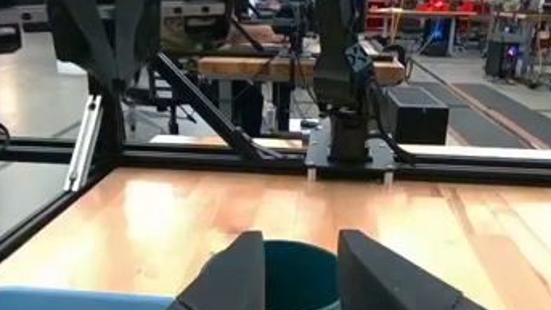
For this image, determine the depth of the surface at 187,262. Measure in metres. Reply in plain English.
The z-distance from the camera to the surface at 187,262 is 0.508 metres.
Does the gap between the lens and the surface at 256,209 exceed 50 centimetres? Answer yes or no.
yes
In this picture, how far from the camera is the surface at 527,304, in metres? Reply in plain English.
From the viewpoint of this photo, the surface at 527,304 is 0.445 metres away.
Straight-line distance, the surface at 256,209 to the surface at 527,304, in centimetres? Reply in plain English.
A string stretched from the surface at 256,209 to the surface at 527,304 would measure 31.3 centimetres.
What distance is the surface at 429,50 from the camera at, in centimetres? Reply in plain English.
Measured from the camera, the surface at 429,50 is 497.9 centimetres away.
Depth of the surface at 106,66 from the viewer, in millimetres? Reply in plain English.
The z-distance from the camera to the surface at 106,66 is 326 millimetres.
